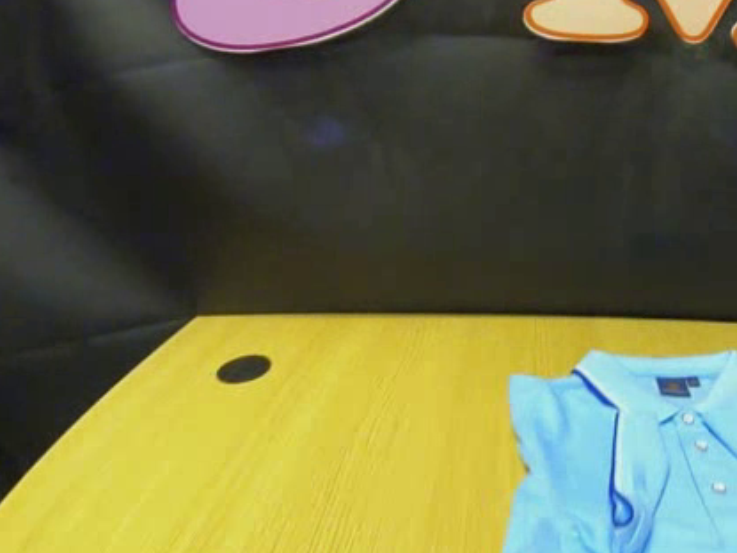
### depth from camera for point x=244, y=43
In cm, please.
53.2

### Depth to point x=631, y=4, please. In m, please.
0.439

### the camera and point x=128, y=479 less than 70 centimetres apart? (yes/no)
Yes

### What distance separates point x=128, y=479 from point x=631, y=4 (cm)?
60.4

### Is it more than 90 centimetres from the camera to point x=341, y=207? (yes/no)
No

